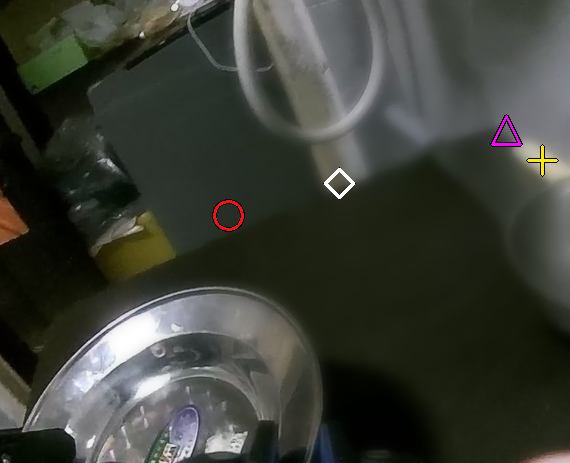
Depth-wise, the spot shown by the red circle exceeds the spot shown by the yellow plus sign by 80.7cm.
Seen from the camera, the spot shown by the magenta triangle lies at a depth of 42.8cm.
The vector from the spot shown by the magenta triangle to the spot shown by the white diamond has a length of 34.6cm.
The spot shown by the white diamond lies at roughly 75.1cm from the camera.
